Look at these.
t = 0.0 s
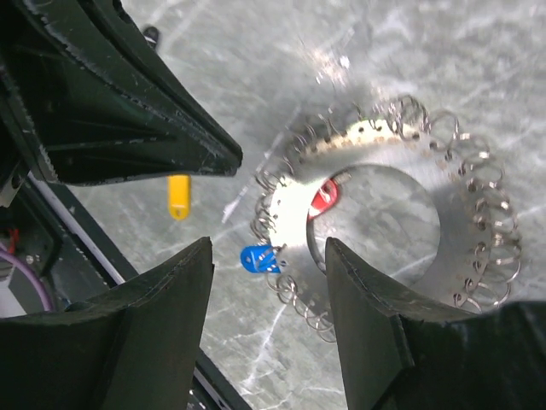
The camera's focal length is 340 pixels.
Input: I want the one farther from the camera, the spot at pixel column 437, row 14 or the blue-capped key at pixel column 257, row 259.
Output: the blue-capped key at pixel column 257, row 259
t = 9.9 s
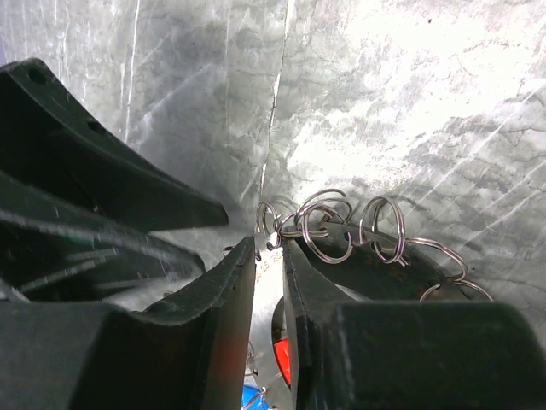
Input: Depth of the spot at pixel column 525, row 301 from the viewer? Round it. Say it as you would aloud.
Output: four inches
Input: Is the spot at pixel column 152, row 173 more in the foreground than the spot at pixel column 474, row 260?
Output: no
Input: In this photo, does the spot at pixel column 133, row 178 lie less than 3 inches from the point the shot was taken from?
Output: no
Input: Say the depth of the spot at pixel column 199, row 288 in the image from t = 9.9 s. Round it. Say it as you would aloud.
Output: four inches
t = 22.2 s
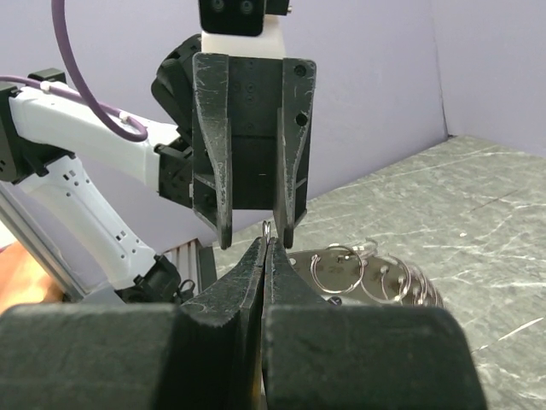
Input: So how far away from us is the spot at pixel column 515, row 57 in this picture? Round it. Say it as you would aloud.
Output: twenty-five inches
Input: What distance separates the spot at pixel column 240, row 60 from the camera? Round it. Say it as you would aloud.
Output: eight inches
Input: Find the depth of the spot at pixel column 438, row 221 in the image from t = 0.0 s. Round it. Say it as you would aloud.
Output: eight inches
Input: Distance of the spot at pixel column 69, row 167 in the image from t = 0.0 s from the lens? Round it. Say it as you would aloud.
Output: six inches
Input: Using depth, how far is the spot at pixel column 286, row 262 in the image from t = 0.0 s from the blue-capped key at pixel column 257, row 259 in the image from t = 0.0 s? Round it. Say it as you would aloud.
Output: one inch
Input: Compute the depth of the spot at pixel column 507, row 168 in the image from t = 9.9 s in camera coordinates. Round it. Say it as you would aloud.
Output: four inches
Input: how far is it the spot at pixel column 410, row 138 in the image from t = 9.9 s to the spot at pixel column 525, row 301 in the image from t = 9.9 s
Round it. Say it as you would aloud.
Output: two inches
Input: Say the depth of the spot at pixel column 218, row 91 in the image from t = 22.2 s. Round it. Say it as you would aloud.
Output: eight inches
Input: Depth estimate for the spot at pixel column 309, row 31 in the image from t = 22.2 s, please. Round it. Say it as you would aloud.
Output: twenty-eight inches
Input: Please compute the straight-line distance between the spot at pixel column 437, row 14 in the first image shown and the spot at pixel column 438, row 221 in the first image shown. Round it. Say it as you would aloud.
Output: five inches
